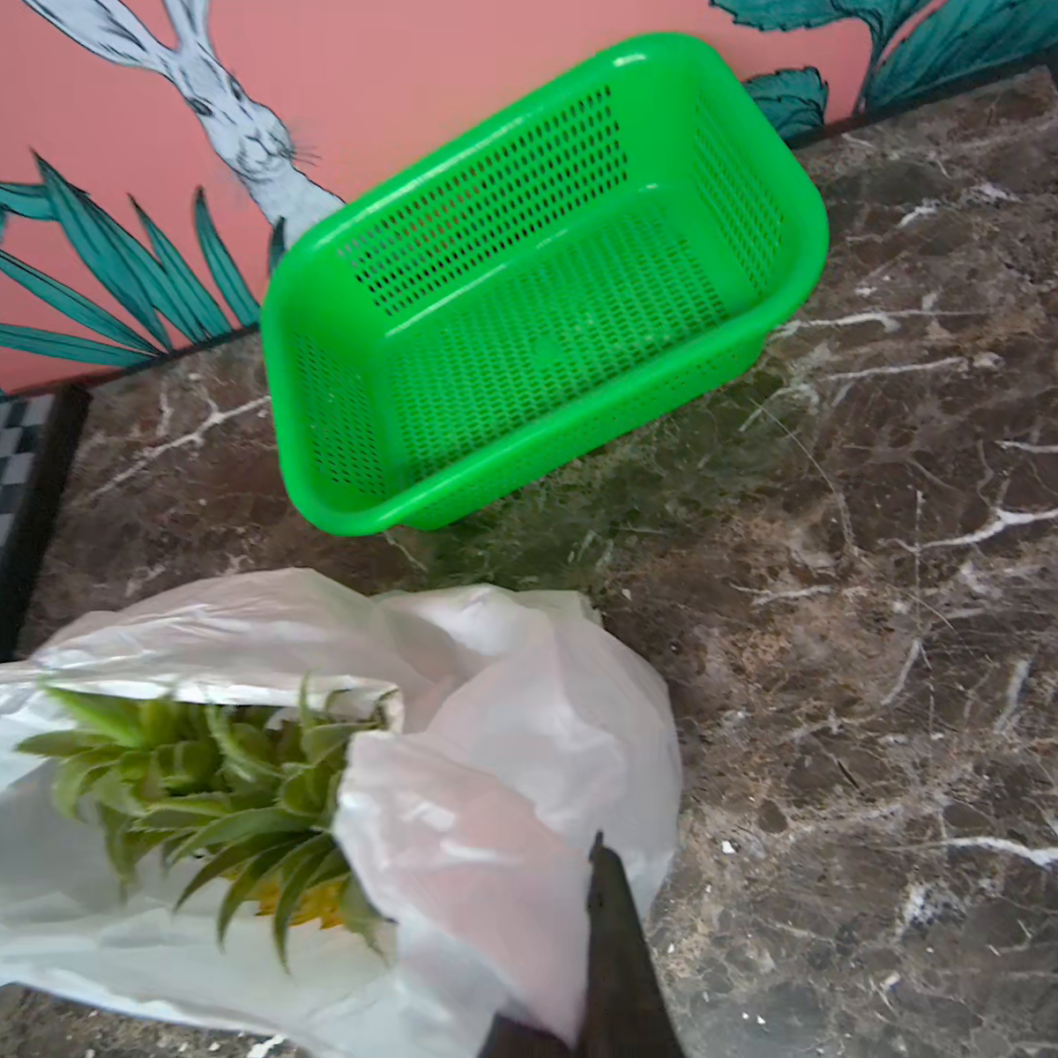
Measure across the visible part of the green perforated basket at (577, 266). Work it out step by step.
Physical size: about 37.9 cm
Edge pixels: (278, 442), (784, 146)
Size in pixels = sqrt((784 - 278)^2 + (442 - 146)^2) = 586 px
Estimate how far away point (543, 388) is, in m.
0.482
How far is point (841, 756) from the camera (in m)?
0.346
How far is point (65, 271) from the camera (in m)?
0.572
